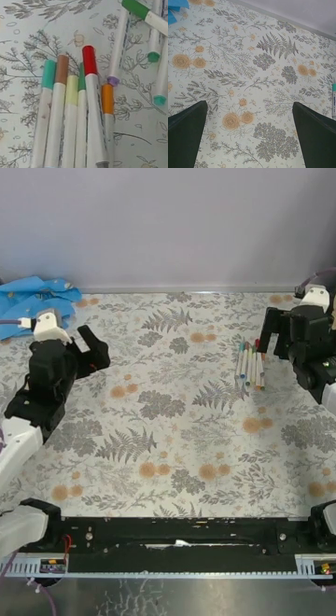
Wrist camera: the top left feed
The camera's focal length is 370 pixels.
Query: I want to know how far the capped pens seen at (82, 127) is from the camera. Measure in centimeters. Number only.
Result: 35.1
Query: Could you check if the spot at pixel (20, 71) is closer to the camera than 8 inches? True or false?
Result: False
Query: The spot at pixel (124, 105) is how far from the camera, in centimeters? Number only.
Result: 36.5
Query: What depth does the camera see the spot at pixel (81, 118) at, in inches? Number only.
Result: 14.0
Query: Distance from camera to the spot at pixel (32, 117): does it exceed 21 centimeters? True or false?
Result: True
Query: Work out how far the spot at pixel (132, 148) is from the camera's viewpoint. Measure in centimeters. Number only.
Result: 35.0
